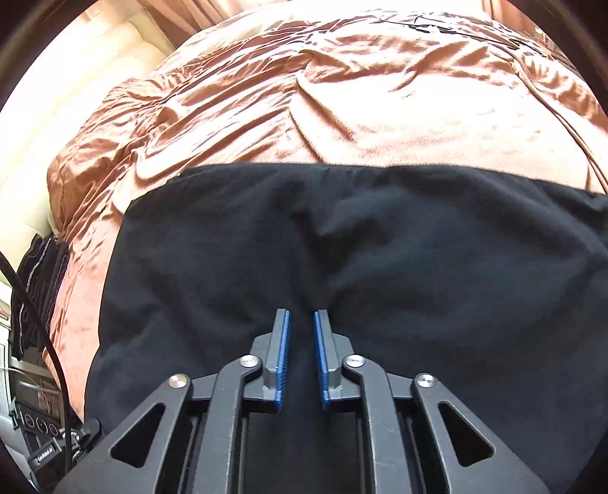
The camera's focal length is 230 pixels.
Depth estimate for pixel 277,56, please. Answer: Roughly 30.6 centimeters.
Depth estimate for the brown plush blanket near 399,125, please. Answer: Roughly 17.7 centimeters.
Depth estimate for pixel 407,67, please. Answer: Roughly 20.8 centimeters.
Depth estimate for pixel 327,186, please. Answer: Roughly 15.7 centimeters.
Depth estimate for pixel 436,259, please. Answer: Roughly 12.2 centimeters.
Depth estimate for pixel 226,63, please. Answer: Roughly 41.3 centimeters.
